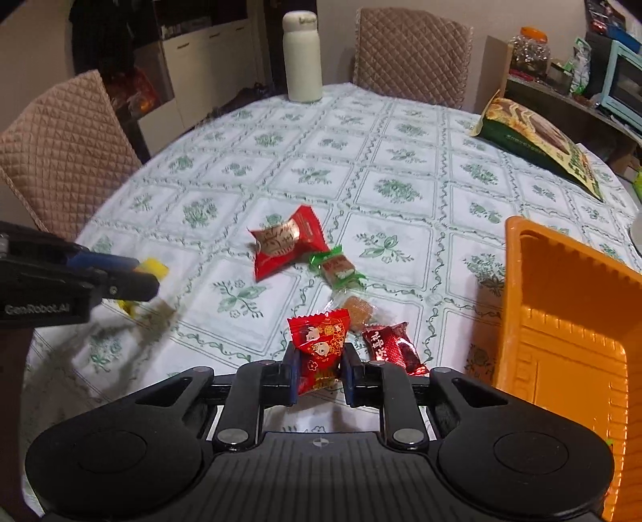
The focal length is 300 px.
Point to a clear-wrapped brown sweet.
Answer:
(356,311)

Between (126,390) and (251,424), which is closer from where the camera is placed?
(251,424)

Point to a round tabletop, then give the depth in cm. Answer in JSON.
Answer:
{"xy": [280, 169], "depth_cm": 34.5}

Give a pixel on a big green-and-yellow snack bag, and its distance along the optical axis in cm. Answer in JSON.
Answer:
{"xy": [538, 140], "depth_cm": 33.7}

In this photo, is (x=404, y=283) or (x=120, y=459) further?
(x=404, y=283)

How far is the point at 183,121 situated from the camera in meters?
1.915

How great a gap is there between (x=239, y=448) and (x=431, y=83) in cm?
118.4

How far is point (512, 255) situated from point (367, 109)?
41.1 cm

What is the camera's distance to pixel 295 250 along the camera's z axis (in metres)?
0.236

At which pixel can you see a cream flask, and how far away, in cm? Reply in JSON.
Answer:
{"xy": [301, 56], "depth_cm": 42.6}

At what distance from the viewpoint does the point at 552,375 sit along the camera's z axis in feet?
0.560

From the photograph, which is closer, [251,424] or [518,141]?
[251,424]

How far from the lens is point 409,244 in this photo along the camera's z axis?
25.8 cm

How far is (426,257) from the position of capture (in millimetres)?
249

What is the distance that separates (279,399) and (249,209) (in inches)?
9.72

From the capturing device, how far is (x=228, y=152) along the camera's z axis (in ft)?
1.270

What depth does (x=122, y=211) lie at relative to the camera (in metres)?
0.325

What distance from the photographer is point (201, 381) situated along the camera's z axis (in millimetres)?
80

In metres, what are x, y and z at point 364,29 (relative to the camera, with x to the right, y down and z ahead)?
(0.159, -0.897, 0.796)

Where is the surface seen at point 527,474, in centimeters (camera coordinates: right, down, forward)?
(3.9, 3.7, 3.7)

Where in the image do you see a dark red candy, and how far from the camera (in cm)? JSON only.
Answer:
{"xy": [391, 347], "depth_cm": 18.5}

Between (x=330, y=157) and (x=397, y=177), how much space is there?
90 millimetres

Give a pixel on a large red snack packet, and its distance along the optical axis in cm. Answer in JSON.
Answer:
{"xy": [287, 240], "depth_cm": 23.1}
